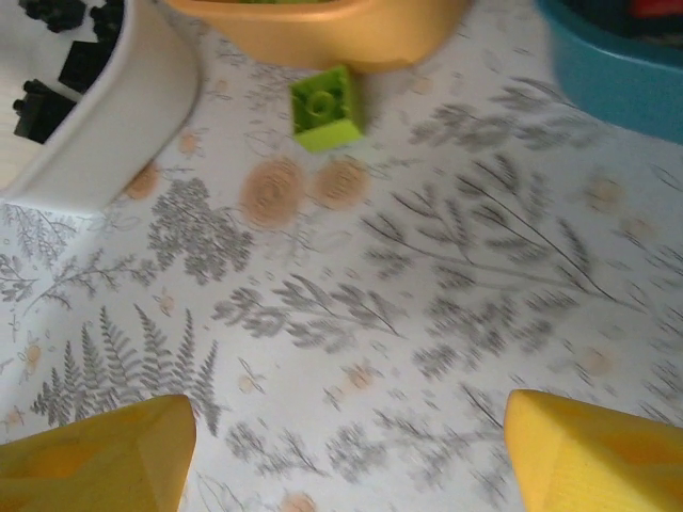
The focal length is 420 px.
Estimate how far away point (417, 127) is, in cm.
20.7
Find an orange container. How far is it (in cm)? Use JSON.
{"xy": [374, 36], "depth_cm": 17.9}
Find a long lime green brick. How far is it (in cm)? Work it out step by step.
Position in the image: (326, 100)
Edges: (317, 74), (333, 147)
Apparent size = √((333 - 317)² + (147 - 74)²) = 75 px
Real size ≈ 3.7 cm
Depth = focal length × real size / apparent size = 420 × 3.7 / 75 = 20.7 cm
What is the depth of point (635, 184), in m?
0.17
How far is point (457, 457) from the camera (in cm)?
17.2
